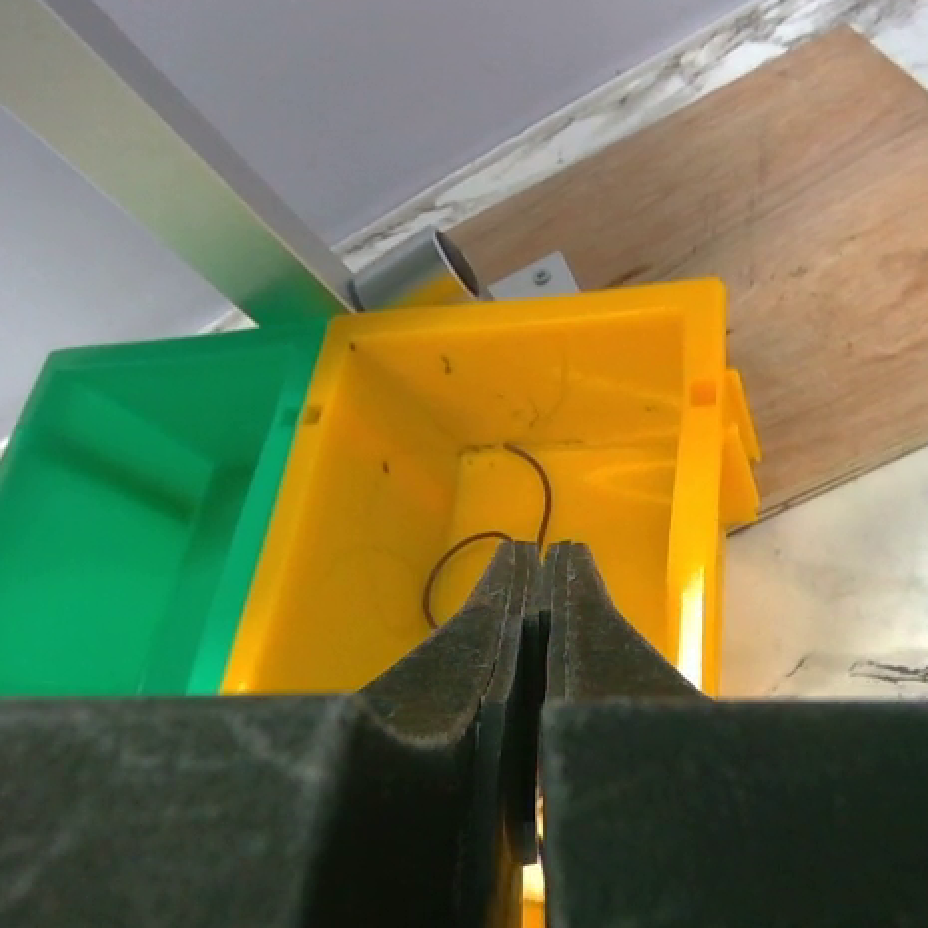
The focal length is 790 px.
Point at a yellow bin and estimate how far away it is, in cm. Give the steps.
Location: (607, 386)
Edge pixels: (282, 485), (755, 485)
Span in the image = 755 - 282 = 473 px
Actual span: about 13.0 cm
Depth = focal length * actual span / span in the image = 790 * 13.0 / 473 = 21.7 cm
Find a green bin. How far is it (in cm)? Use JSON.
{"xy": [102, 571], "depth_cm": 28.4}
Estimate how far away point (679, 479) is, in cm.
18.0
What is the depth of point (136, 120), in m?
0.20
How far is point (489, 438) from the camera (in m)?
0.28
